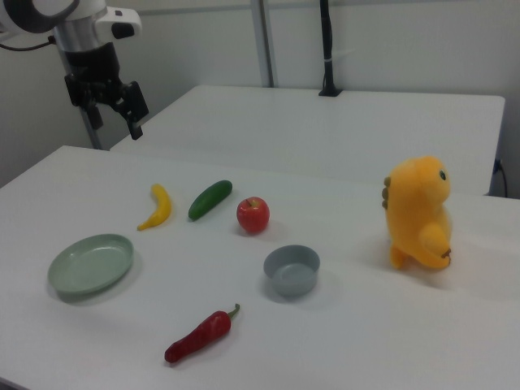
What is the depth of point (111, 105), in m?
0.812
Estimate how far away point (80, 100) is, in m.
0.869
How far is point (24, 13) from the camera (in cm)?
61.4
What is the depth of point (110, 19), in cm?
73.1
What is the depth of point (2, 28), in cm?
65.0
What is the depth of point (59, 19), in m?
0.657
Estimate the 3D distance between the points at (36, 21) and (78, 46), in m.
0.103
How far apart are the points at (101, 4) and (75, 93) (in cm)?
18.3
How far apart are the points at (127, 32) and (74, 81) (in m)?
0.154
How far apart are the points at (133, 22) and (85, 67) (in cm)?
10.2
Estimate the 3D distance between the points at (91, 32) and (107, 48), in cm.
4.5
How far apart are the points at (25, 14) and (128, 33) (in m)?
0.166
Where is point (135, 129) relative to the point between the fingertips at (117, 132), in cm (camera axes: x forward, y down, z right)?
-4.0, 0.1, 4.2
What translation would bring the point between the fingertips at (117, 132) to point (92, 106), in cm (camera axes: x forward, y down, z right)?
-0.7, -4.4, -4.2
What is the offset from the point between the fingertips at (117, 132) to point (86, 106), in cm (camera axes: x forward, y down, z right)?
-2.4, -4.2, -4.7
